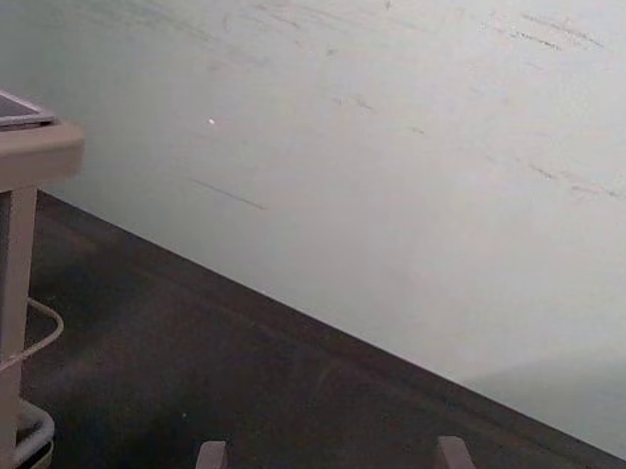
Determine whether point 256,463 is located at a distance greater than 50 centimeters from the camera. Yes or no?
no
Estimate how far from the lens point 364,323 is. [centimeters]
Estimated at 75.9 centimeters.
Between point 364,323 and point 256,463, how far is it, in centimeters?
~49.3 centimeters
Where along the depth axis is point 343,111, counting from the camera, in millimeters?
Approximately 676 millimeters.
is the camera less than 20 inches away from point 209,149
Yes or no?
no
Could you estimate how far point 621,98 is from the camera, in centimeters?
58.9 centimeters.
